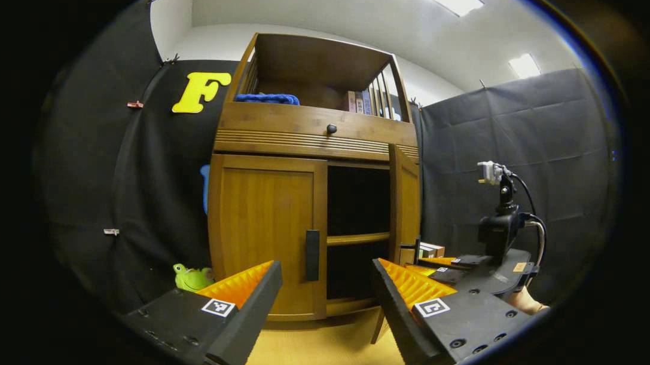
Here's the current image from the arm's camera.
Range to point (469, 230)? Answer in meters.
0.922

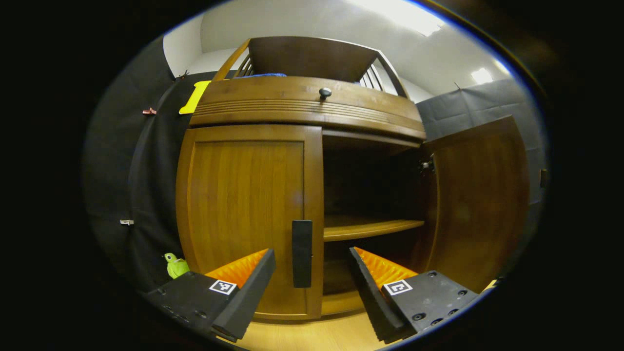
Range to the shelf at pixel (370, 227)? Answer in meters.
0.300

